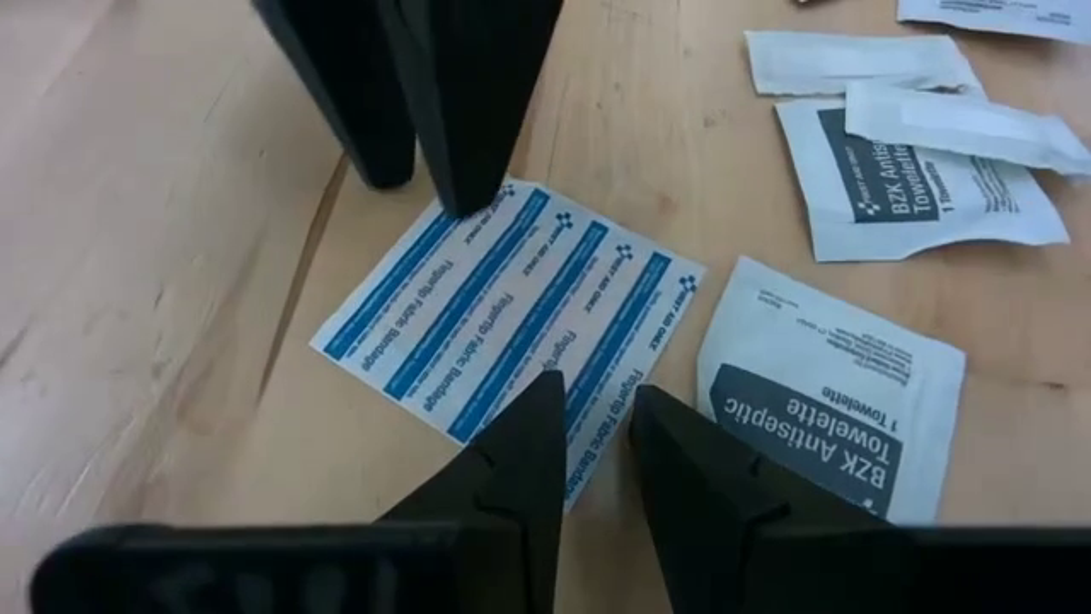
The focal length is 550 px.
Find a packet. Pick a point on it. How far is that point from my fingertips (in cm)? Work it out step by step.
Where the fingertips would meet: at (602, 408), depth ~ 11.0 cm
Packet: at (837, 401), depth ~ 11.3 cm
Ahead = object depth - fingertip depth = 11.3 - 11.0 = 0.3 cm
Right of the fingertips ~ 4.9 cm
Down from the fingertips ~ 0.0 cm
Straight-line distance = sqrt(ahead**2 + right**2 + down**2) = sqrt(0.3**2 + 4.9**2 + 0.0**2) = 4.9 cm
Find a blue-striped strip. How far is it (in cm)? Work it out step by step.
Pixel: (510, 307)
Edges: (438, 430), (573, 201)
Apparent size = sqrt((573 - 438)**2 + (430 - 201)**2) = 266 px
True size ~ 6.4 cm
Distance = focal length * true size / apparent size = 550 * 6.4 / 266 = 13.2 cm
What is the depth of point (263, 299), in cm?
12.6
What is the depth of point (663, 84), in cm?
15.4
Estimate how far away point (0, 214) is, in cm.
13.3
